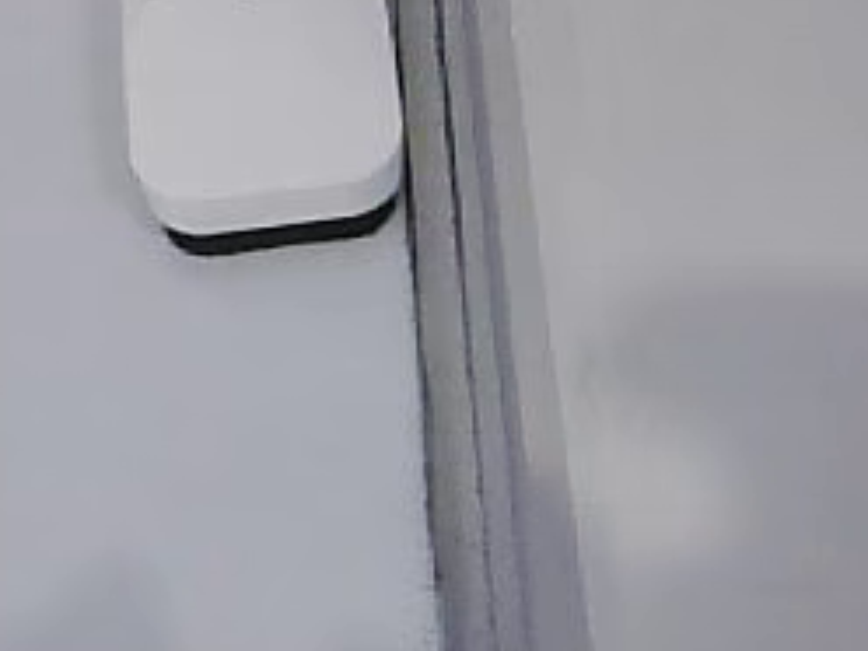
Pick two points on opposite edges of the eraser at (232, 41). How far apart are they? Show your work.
Physical size ≈ 6.2 cm
Edge pixels: (122, 51), (391, 28)
Size in the image = √((391 − 122)² + (51 − 28)²) = 270 px
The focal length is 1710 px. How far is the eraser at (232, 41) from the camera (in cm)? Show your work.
Depth = focal length × physical size / size in the image = 1710 × 6.2 / 270 = 39.3 cm
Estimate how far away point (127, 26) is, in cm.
39.8
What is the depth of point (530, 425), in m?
0.382
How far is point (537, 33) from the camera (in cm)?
45.4
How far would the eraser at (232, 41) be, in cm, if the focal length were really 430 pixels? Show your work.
Depth = focal length × physical size / size in the image = 430 × 6.2 / 270 = 9.9 cm
